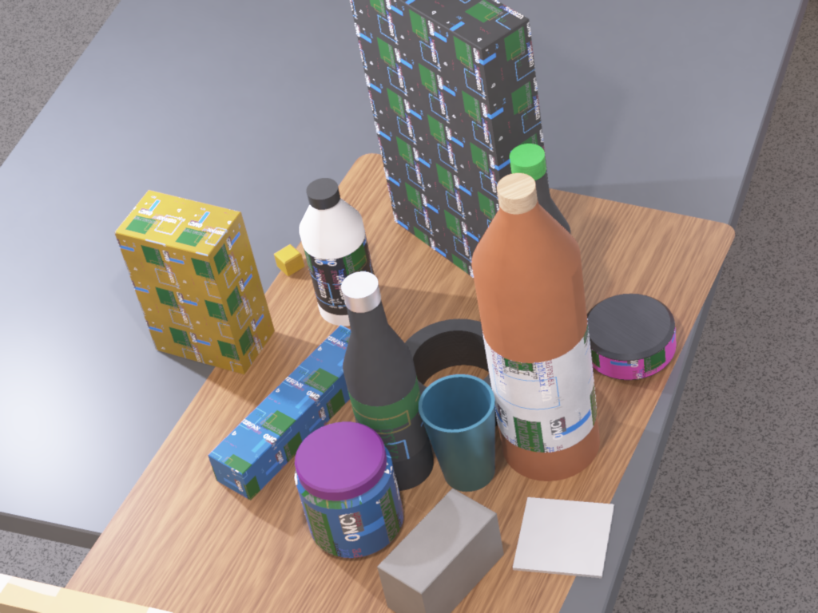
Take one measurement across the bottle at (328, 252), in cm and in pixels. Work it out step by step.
Physical size ≈ 5.9 cm
Opposite edges: (306, 259), (366, 243)
Size in the image = √((366 − 306)² + (259 − 243)²) = 62 px
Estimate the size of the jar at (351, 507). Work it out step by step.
Physical size ≈ 11.8 cm
Opposite edges: (331, 423), (364, 556)
Size in the image = √((364 − 331)² + (556 − 423)²) = 137 px
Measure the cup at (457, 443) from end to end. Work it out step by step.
Physical size ≈ 10.5 cm
Opposite edges: (455, 374), (459, 490)
Size in the image = √((459 − 455)² + (490 − 374)²) = 116 px
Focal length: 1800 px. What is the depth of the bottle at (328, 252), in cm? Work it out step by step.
Depth = focal length × physical size ÷ size in the image = 1800 × 5.9 ÷ 62 = 171.3 cm
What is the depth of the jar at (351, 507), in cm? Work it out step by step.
Depth = focal length × physical size ÷ size in the image = 1800 × 11.8 ÷ 137 = 155.0 cm
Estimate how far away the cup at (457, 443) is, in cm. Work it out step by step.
Depth = focal length × physical size ÷ size in the image = 1800 × 10.5 ÷ 116 = 162.9 cm
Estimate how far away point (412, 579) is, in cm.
146.0
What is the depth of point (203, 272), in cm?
163.8
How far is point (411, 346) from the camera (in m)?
1.658
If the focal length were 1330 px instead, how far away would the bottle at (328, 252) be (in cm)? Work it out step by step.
Depth = focal length × physical size ÷ size in the image = 1330 × 5.9 ÷ 62 = 126.6 cm
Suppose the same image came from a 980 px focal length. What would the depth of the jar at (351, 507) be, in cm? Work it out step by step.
Depth = focal length × physical size ÷ size in the image = 980 × 11.8 ÷ 137 = 84.4 cm
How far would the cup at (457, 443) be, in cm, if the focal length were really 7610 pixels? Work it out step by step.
Depth = focal length × physical size ÷ size in the image = 7610 × 10.5 ÷ 116 = 688.8 cm
